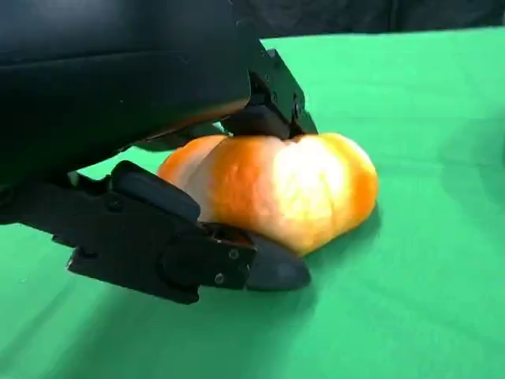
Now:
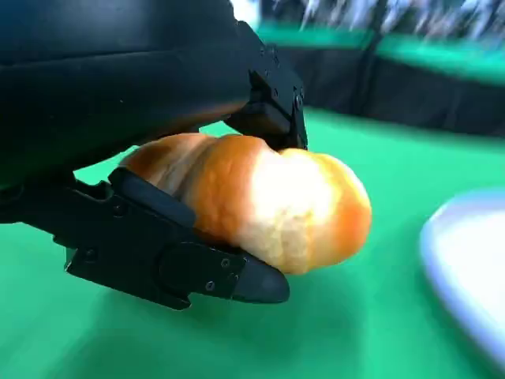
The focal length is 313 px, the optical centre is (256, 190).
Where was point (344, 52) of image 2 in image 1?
out of view
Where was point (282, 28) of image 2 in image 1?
out of view
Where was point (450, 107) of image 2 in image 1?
out of view
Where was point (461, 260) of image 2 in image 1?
out of view
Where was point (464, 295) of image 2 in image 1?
out of view
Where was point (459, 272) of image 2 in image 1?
out of view
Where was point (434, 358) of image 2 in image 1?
out of view
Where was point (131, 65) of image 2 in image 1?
on the gripper
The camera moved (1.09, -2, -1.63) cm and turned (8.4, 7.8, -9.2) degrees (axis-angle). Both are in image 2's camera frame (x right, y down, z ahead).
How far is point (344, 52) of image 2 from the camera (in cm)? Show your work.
Same point in image 1: out of view, so can't triangulate
Depth by eye ≈ 80.4 cm
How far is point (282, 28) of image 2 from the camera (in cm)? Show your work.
Same point in image 1: out of view, so can't triangulate
Depth by eye ≈ 87.2 cm
